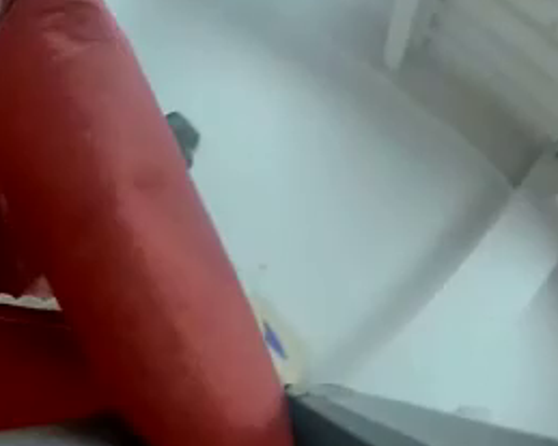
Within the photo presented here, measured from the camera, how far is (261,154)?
244.7 cm

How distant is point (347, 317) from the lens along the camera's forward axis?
2189 millimetres

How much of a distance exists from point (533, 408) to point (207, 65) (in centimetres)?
380.7

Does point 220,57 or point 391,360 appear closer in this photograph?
point 391,360

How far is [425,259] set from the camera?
2165 mm

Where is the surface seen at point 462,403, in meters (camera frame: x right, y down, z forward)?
(1.305, 1.286, 1.969)

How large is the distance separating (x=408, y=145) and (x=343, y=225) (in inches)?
30.21

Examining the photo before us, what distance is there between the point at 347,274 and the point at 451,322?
0.753 m

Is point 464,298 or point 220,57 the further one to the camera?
point 220,57

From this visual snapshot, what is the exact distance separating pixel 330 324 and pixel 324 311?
10.1 centimetres

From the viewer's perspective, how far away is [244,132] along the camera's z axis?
98.20 inches

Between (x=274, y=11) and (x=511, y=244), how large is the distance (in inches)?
104.44

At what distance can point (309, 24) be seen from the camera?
98.83 inches

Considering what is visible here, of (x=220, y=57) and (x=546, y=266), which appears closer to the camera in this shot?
(x=546, y=266)

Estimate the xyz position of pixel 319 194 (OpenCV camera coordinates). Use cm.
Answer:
(29.6, -20.3, 233.5)

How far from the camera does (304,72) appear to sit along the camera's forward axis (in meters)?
2.474

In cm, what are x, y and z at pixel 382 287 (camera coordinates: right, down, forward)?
(71.9, 44.9, 218.4)

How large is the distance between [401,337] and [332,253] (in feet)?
2.393

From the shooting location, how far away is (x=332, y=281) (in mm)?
2240

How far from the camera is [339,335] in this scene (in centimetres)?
217.9

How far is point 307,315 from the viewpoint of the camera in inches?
87.84
